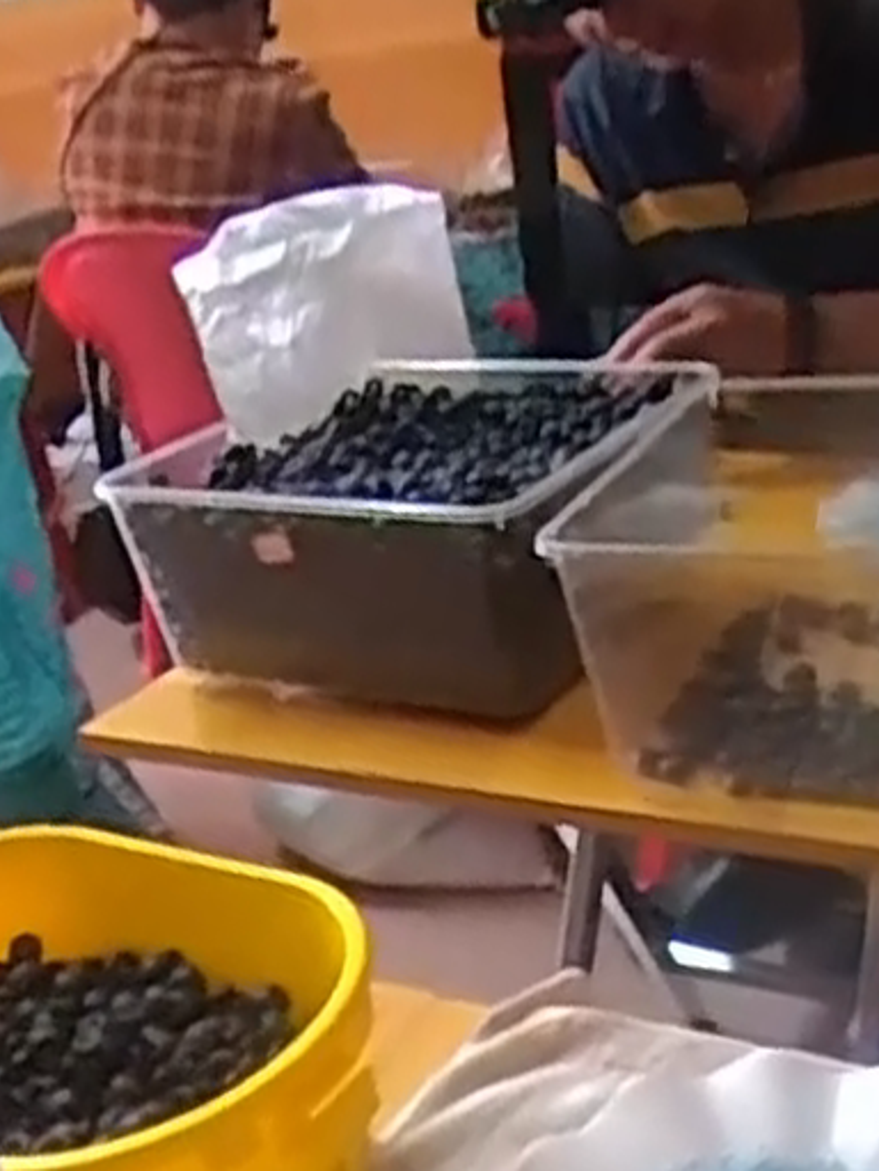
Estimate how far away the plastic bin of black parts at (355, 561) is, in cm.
106.7
